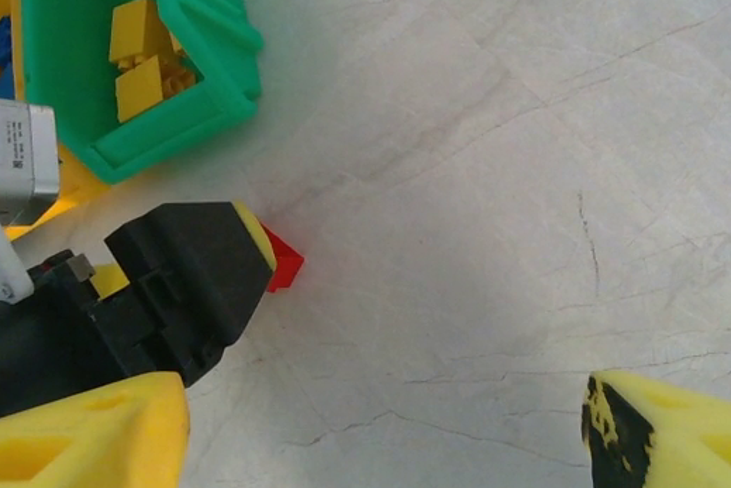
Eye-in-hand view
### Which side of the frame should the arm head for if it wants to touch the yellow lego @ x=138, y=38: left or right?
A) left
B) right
A

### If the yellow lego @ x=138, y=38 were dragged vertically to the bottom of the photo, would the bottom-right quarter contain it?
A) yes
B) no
B

